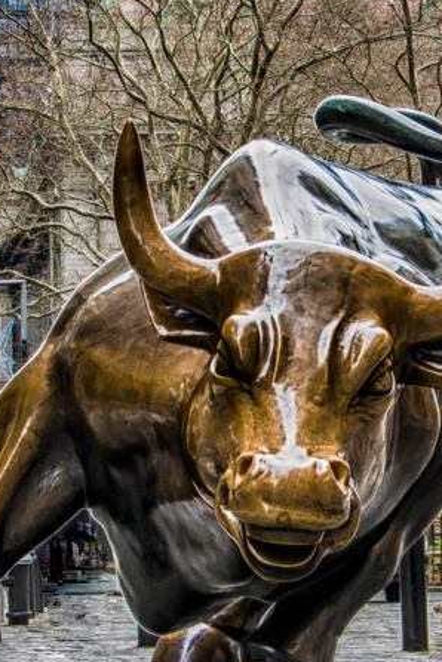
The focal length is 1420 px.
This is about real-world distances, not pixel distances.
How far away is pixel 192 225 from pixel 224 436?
1.13 metres

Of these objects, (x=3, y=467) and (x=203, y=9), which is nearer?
(x=3, y=467)

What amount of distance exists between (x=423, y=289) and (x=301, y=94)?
18802mm

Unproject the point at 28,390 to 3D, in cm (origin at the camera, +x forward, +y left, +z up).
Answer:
(534, 71, -22)

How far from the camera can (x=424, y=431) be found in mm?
5083

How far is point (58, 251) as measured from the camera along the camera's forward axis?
3437cm

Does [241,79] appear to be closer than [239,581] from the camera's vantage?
No

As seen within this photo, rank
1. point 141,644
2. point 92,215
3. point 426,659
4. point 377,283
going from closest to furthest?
point 377,283 → point 426,659 → point 141,644 → point 92,215

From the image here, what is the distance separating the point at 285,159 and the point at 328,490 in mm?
1877

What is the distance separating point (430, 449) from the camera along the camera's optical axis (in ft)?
17.0

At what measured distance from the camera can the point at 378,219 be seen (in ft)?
19.2

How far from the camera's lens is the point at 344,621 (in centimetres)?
514

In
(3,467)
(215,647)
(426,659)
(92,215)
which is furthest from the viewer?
(92,215)

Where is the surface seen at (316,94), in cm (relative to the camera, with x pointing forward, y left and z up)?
(2315, -156, 388)

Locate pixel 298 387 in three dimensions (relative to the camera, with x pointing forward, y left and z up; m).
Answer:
(4.10, -0.23, -0.16)

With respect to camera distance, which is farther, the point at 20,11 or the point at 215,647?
the point at 20,11

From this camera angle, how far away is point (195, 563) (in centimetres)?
496

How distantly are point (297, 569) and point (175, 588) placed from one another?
1.20 m

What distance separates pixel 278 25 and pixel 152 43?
5310 mm

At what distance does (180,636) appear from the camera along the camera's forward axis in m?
7.40

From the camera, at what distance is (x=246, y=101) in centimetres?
2415

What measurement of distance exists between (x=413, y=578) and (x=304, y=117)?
15.4 meters

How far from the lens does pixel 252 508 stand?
12.6 feet
